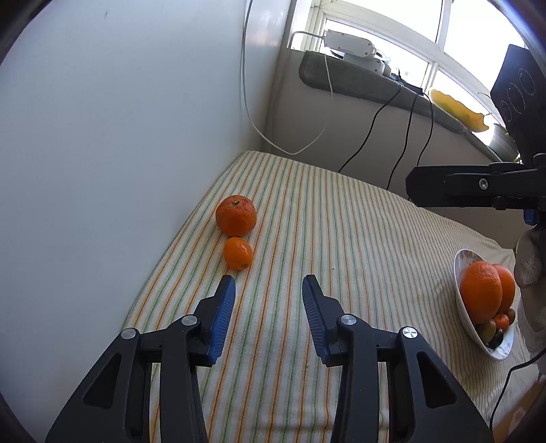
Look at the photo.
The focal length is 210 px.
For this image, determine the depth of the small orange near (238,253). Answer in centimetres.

Approx. 16.5 cm

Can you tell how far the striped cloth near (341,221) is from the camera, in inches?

Approx. 9.5 in

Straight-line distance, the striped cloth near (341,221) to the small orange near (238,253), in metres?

Approx. 0.136 m

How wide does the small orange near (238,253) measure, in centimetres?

Approx. 2.4 cm

